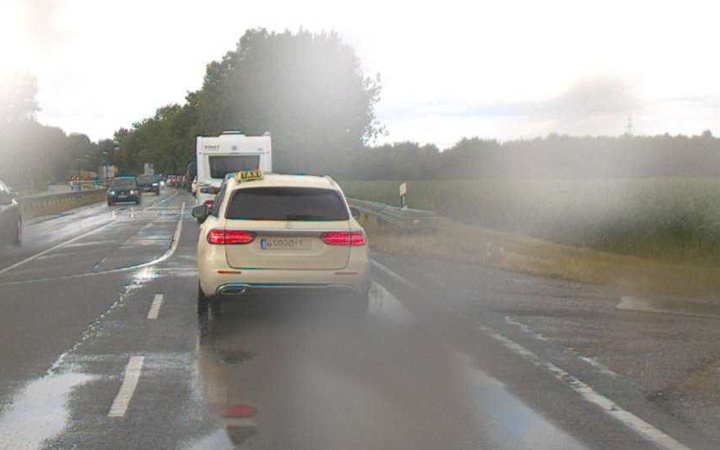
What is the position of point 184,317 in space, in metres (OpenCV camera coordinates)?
(-1.79, 0.91, 13.97)

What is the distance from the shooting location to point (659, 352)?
12036 mm

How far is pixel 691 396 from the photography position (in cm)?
986

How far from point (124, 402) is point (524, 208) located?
42211 millimetres

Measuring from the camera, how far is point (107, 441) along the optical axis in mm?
7800

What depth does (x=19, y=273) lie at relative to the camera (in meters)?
20.8

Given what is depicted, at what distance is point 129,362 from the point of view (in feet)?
35.1

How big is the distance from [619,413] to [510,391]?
33.7 inches

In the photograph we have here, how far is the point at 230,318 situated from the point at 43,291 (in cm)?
475

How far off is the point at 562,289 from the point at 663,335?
5260 mm

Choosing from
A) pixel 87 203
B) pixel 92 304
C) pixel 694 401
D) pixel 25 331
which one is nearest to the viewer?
pixel 694 401

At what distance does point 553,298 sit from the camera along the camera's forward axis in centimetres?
1743

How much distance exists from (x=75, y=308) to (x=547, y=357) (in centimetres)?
588

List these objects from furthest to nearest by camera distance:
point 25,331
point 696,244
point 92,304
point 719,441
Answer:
point 696,244 → point 92,304 → point 25,331 → point 719,441

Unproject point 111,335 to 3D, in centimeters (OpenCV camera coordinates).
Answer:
(-230, 98, 1261)

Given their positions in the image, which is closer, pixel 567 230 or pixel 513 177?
pixel 567 230

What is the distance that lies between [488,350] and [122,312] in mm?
4540

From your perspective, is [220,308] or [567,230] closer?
[220,308]

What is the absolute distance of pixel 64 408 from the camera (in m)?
8.69

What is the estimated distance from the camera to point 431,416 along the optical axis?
867 centimetres

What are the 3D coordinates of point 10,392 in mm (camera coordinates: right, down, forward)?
(-2393, 1097, 9306)

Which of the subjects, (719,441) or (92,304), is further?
(92,304)

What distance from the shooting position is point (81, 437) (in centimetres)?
778
